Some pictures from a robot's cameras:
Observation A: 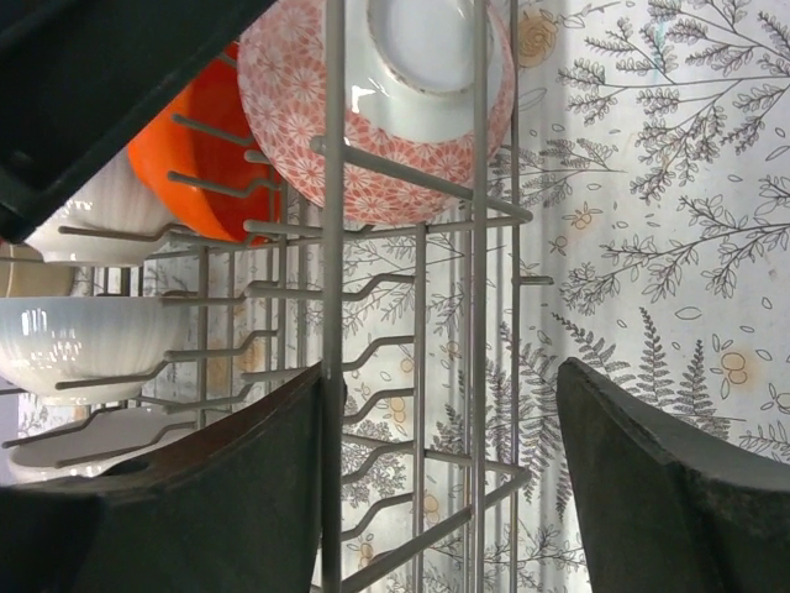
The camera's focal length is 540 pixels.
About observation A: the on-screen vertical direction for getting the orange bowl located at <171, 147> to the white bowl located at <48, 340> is down
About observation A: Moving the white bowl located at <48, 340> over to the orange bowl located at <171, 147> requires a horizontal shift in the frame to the right.
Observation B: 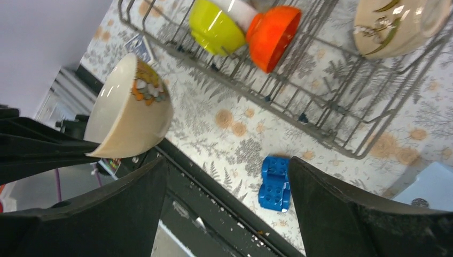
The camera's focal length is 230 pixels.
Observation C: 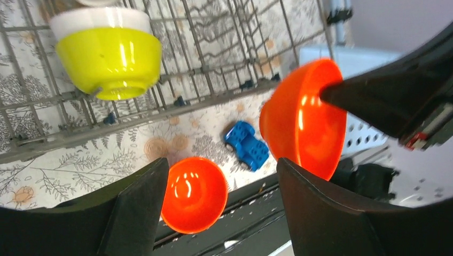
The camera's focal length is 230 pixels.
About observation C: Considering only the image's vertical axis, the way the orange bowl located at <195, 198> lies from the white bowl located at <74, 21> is down.
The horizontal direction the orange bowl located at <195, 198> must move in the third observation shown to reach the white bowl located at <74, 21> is left.
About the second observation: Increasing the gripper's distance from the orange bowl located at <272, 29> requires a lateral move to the left.
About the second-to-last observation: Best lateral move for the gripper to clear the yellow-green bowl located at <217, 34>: right.
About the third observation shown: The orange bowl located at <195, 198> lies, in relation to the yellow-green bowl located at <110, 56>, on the right side of it in the image.
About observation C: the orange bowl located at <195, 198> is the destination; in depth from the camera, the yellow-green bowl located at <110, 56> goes farther
